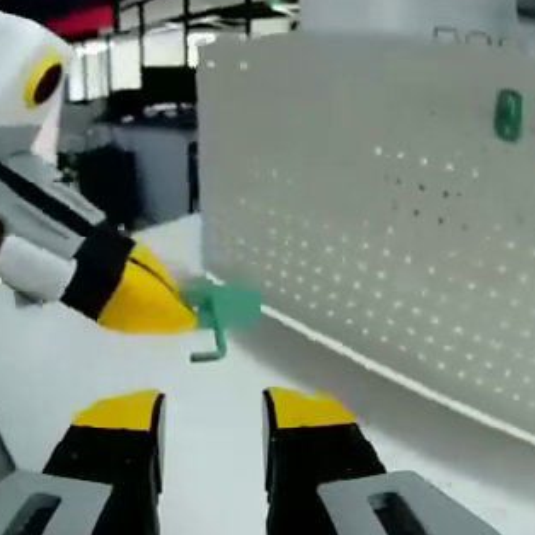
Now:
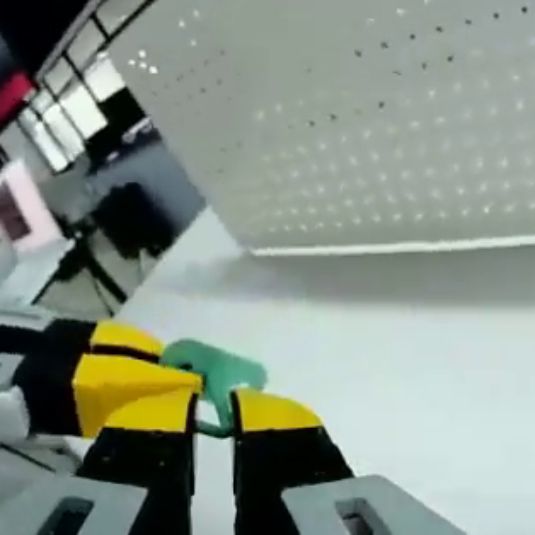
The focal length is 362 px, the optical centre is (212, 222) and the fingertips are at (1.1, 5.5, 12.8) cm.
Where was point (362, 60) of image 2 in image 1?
[395, 186]
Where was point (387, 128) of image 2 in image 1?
[383, 249]
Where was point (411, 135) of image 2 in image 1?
[399, 266]
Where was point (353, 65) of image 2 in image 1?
[381, 185]
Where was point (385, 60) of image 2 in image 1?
[413, 198]
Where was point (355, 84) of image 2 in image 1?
[379, 201]
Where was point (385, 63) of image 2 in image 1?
[411, 200]
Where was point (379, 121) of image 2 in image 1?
[379, 240]
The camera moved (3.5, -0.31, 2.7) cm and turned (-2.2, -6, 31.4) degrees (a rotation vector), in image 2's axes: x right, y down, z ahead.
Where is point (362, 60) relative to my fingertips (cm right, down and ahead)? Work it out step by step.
In image 1: (395, 186)
Lens distortion: too large to triangulate
Depth ≈ 26.9 cm
Right of the camera ≈ 12.8 cm
Down from the camera ≈ -13.9 cm
From the fingertips = (right, down, depth) − fingertips = (12.8, -13.9, 26.9) − (1.1, 5.5, 12.8) = (11.7, -19.4, 14.1) cm
Between the fingers? no
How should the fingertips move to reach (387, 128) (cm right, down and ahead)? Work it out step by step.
In image 1: (383, 249)
Lens distortion: too large to triangulate
Depth ≈ 29.8 cm
Right of the camera ≈ 16.1 cm
Down from the camera ≈ -8.6 cm
From the fingertips = (right, down, depth) − fingertips = (16.1, -8.6, 29.8) − (1.1, 5.5, 12.8) = (15.0, -14.1, 17.0) cm
Between the fingers? no
